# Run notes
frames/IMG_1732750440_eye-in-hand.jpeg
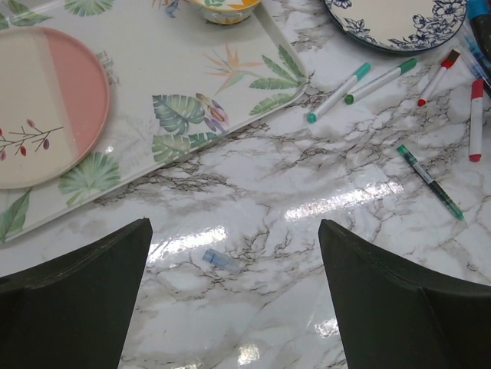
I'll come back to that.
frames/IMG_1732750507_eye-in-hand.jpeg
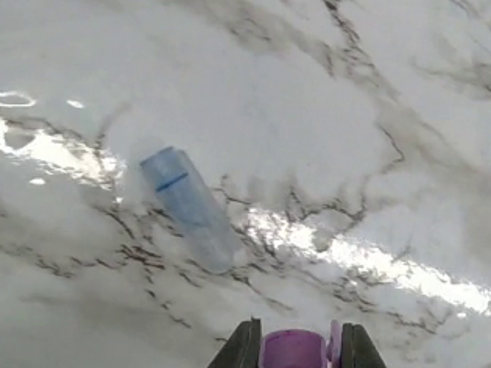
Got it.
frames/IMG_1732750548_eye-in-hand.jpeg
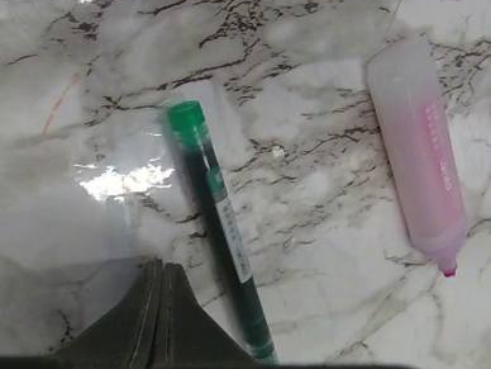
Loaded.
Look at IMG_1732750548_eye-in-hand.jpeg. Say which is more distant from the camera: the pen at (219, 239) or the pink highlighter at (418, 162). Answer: the pink highlighter
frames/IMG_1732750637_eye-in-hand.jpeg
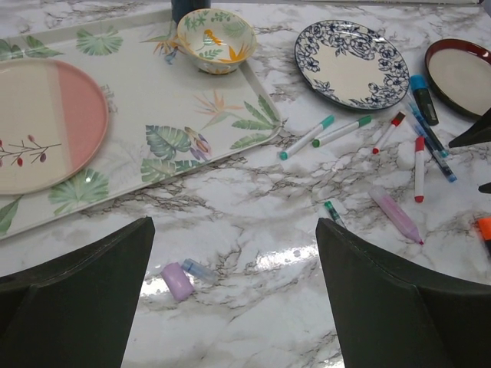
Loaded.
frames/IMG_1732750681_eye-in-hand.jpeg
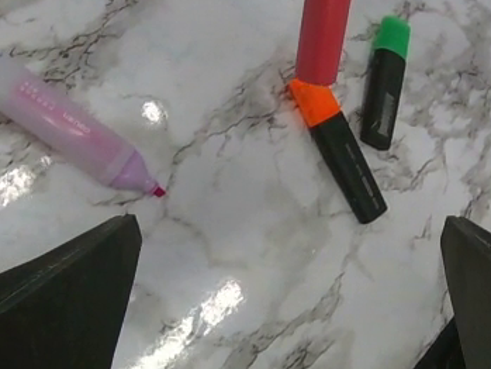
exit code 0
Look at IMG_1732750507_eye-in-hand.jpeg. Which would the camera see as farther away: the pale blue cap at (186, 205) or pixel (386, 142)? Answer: pixel (386, 142)
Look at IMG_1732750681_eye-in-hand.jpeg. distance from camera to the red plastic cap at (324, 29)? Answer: approx. 14.5 cm
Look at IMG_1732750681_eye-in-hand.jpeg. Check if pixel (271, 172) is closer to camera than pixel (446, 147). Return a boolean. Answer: true
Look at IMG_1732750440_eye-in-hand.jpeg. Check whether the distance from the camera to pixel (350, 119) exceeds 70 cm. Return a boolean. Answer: false
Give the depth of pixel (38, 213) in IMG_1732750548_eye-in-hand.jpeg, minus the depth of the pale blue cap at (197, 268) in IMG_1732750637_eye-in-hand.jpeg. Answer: -23.8 cm
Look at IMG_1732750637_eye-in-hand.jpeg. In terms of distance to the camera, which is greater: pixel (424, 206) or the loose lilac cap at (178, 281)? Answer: pixel (424, 206)
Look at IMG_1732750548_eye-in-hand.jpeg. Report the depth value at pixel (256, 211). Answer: approx. 16.4 cm
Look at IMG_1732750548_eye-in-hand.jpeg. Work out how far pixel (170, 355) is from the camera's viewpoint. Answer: approx. 7.9 cm
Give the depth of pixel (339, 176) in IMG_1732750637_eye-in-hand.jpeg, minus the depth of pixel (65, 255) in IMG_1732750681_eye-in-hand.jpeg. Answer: 33.7 cm
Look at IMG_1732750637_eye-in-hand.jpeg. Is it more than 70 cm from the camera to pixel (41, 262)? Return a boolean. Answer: false
